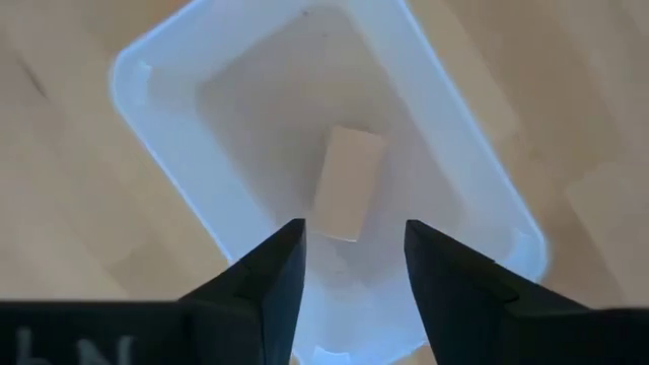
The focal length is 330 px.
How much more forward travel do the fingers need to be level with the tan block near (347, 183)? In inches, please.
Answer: I'd say 3.0in.
